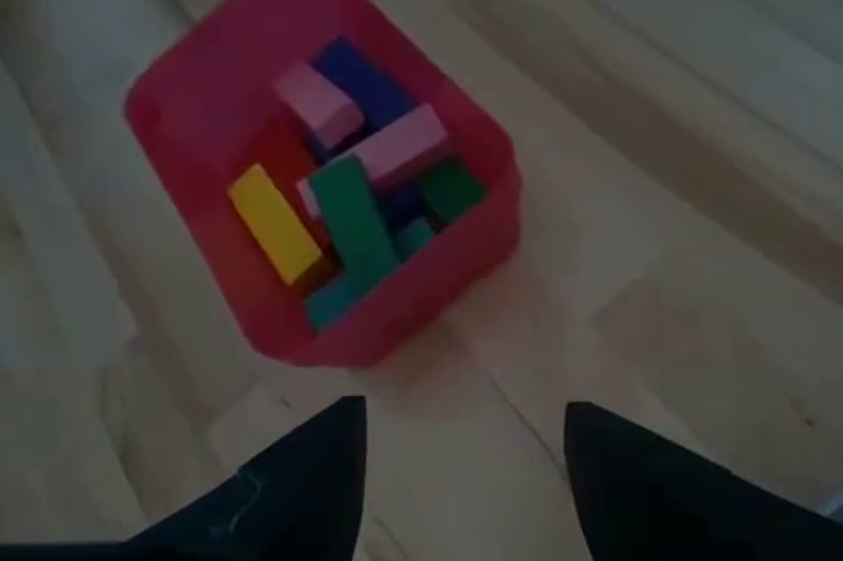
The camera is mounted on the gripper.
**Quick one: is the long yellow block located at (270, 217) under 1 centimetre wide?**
No.

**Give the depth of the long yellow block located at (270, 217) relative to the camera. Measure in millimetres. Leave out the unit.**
310

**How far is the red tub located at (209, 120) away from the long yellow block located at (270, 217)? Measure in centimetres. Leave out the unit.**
7.3

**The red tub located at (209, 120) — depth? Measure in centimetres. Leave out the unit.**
33.1

